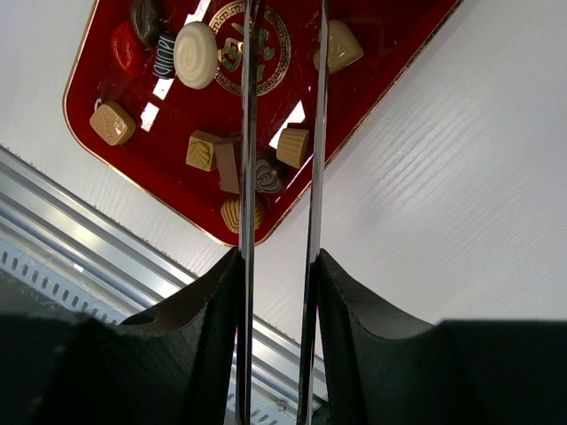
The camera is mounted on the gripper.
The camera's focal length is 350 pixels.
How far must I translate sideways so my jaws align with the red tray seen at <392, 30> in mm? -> right: 63 millimeters
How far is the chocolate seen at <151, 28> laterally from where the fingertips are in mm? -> left: 78 millimeters
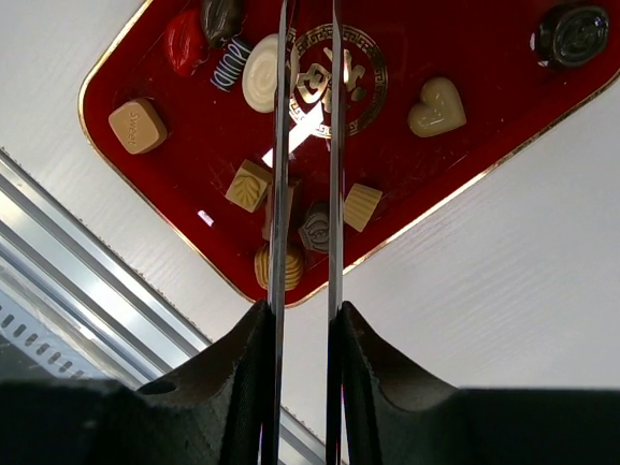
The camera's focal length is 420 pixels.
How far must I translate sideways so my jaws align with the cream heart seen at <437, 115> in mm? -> right: 64 millimeters
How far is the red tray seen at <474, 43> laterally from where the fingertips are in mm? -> right: 80 millimeters
